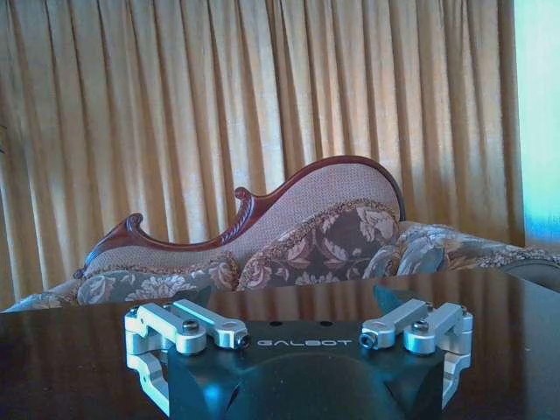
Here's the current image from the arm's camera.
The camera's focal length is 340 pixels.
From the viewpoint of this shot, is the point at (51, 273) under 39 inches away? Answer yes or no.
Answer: No.
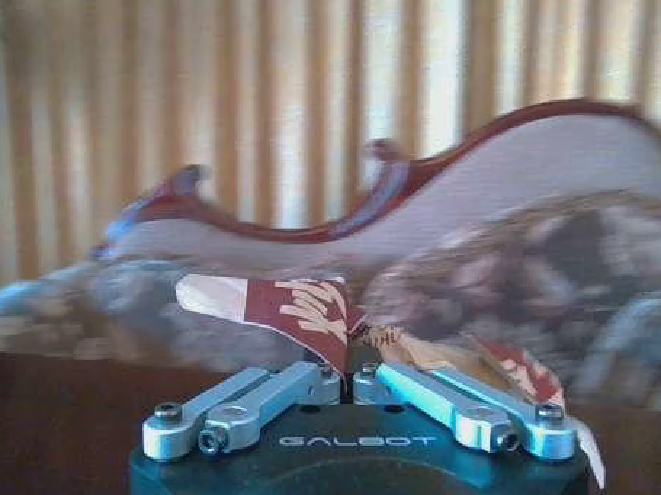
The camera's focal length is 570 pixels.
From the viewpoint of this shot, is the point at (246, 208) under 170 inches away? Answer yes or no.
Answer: Yes.
